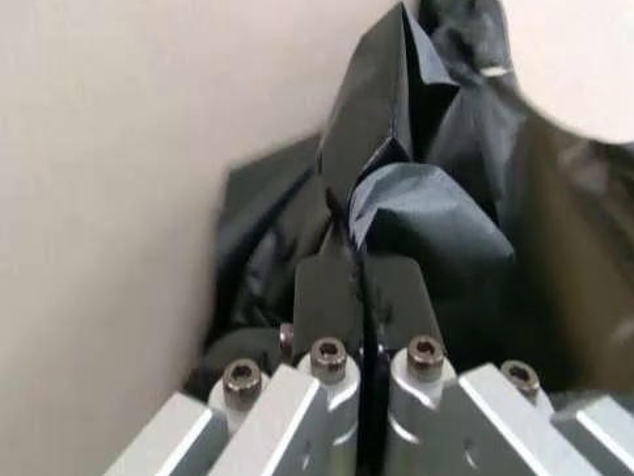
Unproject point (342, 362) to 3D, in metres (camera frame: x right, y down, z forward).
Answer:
(0.005, 0.020, 0.091)

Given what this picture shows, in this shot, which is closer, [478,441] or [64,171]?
[478,441]

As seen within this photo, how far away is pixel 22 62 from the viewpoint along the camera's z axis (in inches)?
8.03

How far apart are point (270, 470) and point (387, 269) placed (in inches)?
2.48

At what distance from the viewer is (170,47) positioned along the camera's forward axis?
0.23 metres

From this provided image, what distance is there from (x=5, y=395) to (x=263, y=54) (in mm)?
204

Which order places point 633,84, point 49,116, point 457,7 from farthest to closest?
1. point 633,84
2. point 457,7
3. point 49,116

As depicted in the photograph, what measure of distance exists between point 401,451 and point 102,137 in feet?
0.67

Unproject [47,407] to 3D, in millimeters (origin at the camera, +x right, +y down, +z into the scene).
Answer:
(-154, 72, 237)

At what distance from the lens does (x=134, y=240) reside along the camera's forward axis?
24.0 centimetres

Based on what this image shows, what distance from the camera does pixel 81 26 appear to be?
0.21 meters

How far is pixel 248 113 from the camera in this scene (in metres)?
0.26

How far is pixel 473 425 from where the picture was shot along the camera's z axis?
75 mm

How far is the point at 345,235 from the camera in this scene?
0.427 feet

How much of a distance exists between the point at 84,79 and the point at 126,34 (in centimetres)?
2.8

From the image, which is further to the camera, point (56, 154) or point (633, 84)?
point (633, 84)

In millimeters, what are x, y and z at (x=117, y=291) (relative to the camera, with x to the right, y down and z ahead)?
(-115, 23, 241)

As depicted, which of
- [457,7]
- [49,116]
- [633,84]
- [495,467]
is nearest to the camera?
[495,467]

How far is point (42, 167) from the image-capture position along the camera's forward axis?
8.48 inches

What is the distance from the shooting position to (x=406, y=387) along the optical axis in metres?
0.09

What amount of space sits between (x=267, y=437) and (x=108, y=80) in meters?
0.20

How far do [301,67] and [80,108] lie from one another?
126 mm

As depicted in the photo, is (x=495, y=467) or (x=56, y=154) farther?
(x=56, y=154)
